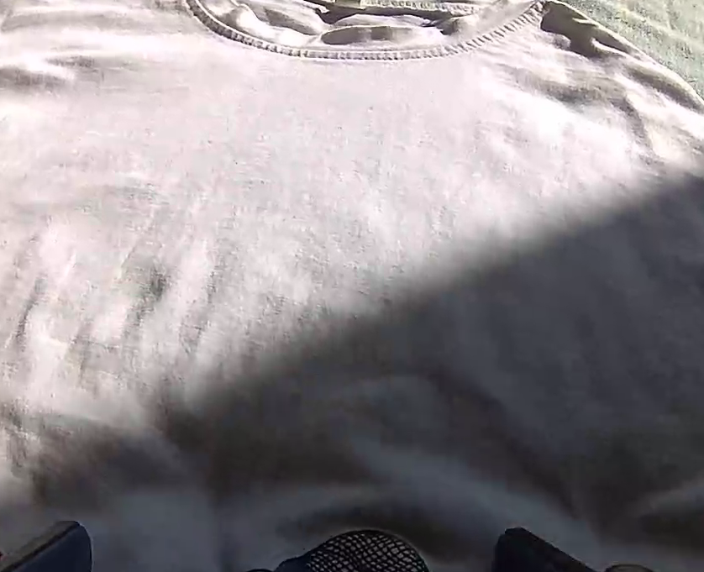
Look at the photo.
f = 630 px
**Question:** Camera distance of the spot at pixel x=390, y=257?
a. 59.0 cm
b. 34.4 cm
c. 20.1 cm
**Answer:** c. 20.1 cm

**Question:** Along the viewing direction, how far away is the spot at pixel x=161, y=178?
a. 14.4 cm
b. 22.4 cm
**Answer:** b. 22.4 cm

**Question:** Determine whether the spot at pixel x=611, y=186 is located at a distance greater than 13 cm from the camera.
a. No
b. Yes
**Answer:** b. Yes

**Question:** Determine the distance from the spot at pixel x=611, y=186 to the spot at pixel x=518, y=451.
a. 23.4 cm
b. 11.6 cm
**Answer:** b. 11.6 cm

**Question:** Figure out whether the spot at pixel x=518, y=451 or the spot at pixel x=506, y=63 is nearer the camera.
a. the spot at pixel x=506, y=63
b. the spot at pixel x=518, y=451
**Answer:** b. the spot at pixel x=518, y=451

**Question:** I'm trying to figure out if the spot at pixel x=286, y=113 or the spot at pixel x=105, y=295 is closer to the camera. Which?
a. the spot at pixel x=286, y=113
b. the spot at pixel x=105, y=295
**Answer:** b. the spot at pixel x=105, y=295

